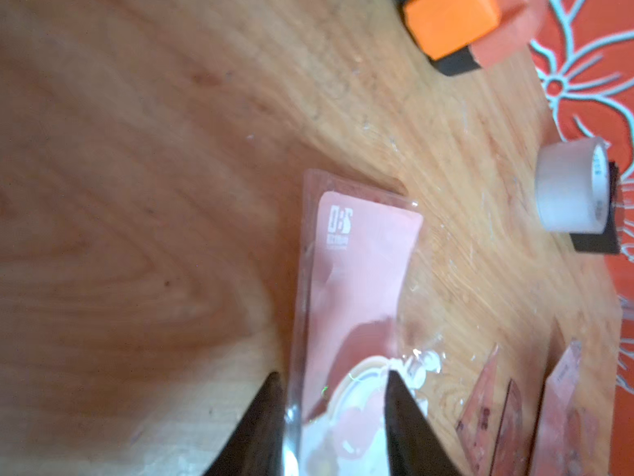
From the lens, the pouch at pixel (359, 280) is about 140 millimeters away.
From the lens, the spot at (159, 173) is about 95 millimeters away.
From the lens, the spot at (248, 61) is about 111 millimeters away.
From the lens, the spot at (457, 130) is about 199 millimeters away.
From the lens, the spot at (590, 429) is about 448 millimeters away.
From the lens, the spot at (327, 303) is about 129 millimeters away.
